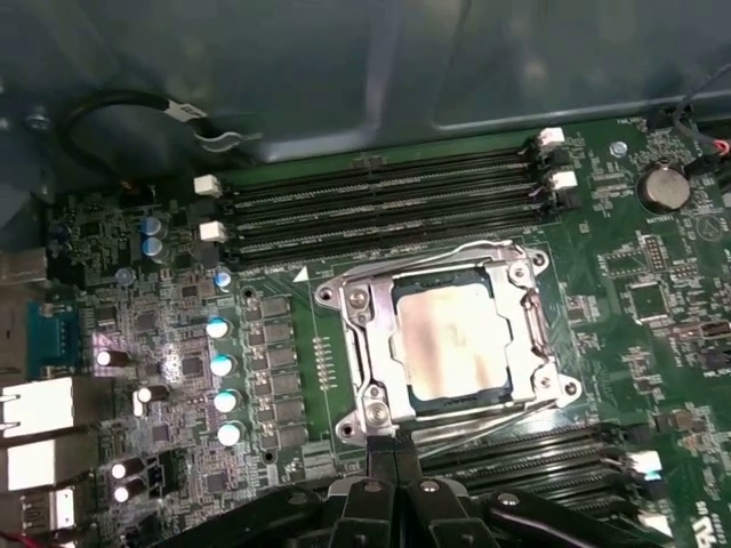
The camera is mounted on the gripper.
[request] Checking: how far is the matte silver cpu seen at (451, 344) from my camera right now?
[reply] roughly 18 centimeters
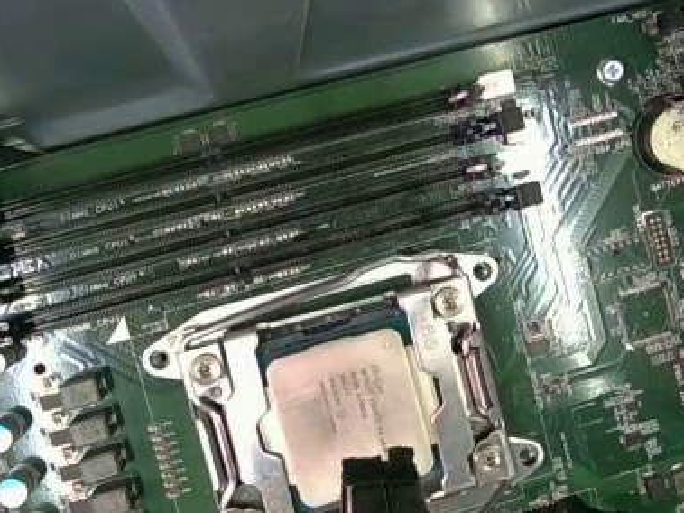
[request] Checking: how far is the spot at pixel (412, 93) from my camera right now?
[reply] roughly 20 centimeters
